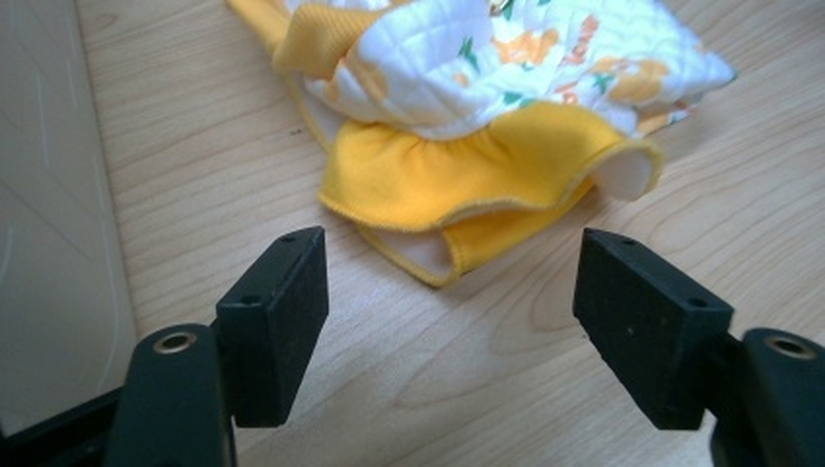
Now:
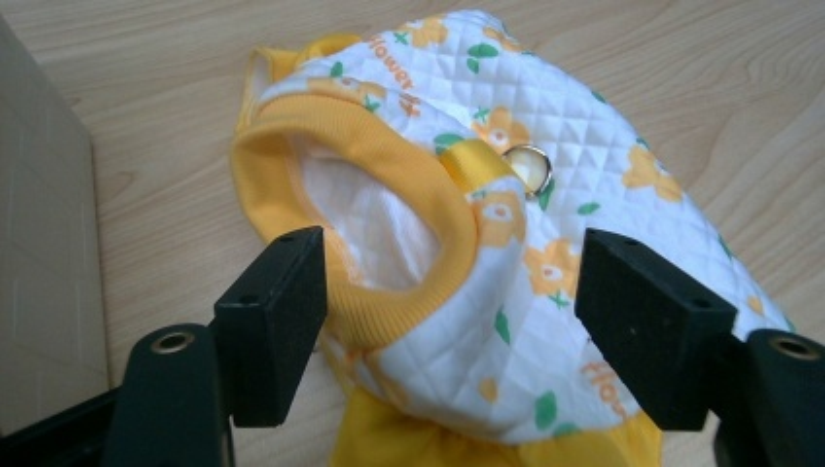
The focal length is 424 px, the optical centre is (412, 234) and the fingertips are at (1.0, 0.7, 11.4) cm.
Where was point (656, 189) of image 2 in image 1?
out of view
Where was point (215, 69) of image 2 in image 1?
out of view
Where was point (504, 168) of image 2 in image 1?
out of view
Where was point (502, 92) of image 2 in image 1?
out of view
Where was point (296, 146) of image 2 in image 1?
out of view
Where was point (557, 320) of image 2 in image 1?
[523, 75]
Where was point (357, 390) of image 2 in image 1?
[342, 126]
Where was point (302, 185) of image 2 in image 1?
[282, 2]
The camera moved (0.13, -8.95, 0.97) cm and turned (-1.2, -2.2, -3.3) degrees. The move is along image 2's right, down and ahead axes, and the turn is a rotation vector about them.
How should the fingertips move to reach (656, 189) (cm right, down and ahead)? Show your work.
Same point in image 1: out of view, so can't triangulate
Depth: about 16.1 cm
Right of the camera = (x - centre x) * depth / focal length = (656 - 412) * 16.1 / 424 = 9.3 cm
Down from the camera = (y - centre y) * depth / focal length = (189 - 234) * 16.1 / 424 = -1.7 cm
Offset = (right, down, depth) - fingertips = (9.3, -1.7, 16.1) - (1.0, 0.7, 11.4) = (8.3, -2.4, 4.7) cm
Between the fingers? no
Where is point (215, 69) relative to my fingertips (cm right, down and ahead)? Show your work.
Same point in image 1: out of view, so can't triangulate
Depth: about 23.2 cm
Right of the camera = (x - centre x) * depth / focal length = (215 - 412) * 23.2 / 424 = -10.8 cm
Down from the camera = (y - centre y) * depth / focal length = (69 - 234) * 23.2 / 424 = -9.0 cm
Offset = (right, down, depth) - fingertips = (-10.8, -9.0, 23.2) - (1.0, 0.7, 11.4) = (-11.8, -9.7, 11.8) cm
Between the fingers? no
